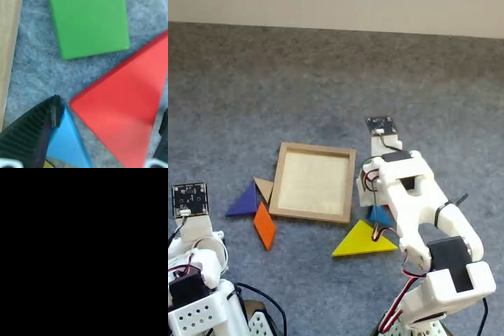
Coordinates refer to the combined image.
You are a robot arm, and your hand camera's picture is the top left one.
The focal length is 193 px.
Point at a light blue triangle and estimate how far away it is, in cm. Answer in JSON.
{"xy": [65, 142], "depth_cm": 11.4}
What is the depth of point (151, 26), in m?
0.10
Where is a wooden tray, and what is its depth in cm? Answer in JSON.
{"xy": [11, 35], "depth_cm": 9.6}
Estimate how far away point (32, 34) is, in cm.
10.5
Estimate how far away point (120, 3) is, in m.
0.09
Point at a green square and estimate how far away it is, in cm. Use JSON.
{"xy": [89, 16], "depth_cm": 9.1}
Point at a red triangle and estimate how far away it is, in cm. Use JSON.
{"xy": [127, 99], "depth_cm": 10.4}
